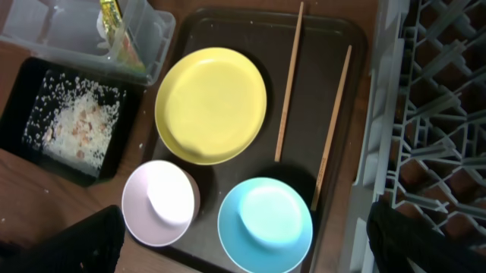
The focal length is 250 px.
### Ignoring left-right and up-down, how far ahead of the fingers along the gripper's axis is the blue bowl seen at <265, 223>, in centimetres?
19.3

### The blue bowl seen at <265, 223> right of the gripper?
yes

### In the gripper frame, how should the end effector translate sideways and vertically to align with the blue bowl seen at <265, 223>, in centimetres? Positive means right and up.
3.4, -18.6

